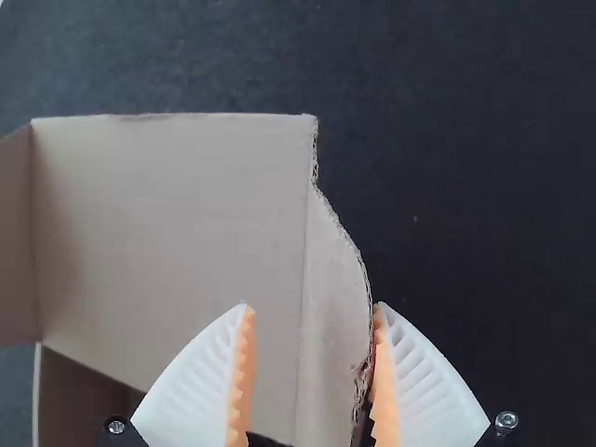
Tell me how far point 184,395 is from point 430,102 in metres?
0.238

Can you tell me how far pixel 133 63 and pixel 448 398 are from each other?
37.5cm

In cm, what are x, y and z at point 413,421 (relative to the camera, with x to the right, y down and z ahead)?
(2.3, 4.0, 10.1)

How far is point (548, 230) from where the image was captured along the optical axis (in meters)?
0.253

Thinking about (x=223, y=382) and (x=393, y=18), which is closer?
(x=223, y=382)

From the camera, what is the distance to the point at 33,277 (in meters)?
0.237

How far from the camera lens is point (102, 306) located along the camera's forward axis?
21.9cm

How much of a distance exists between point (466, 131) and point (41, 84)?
40.4 cm

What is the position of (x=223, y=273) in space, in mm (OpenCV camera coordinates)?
(-31, 15, 191)

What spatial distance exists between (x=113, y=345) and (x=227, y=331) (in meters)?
0.116

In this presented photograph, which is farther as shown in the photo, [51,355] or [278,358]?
[51,355]

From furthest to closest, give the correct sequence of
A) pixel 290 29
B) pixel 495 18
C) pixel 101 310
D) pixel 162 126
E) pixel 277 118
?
pixel 290 29 > pixel 495 18 > pixel 101 310 > pixel 162 126 > pixel 277 118

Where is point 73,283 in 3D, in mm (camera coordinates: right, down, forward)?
(-113, 24, 226)

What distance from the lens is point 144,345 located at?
8.30 inches

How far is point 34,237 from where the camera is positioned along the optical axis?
235 mm

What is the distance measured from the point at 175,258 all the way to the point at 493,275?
166mm

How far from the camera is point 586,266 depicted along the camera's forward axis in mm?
242

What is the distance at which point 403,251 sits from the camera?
28.1 centimetres

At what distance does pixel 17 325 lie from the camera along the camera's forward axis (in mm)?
228

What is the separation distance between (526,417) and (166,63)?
1.161 feet

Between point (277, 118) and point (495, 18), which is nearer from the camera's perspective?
point (277, 118)

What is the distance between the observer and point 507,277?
258mm

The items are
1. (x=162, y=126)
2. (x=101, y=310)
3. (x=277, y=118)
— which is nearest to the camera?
(x=277, y=118)
